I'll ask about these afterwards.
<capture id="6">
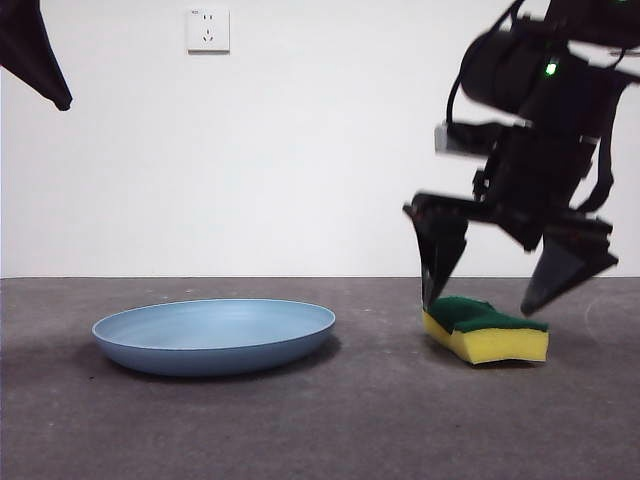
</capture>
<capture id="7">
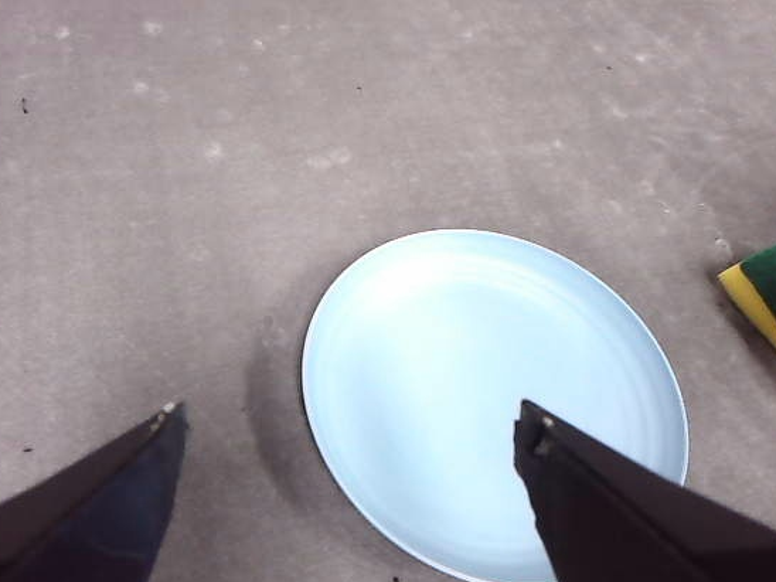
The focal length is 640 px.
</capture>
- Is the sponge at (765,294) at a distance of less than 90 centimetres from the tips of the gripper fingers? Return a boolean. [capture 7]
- true
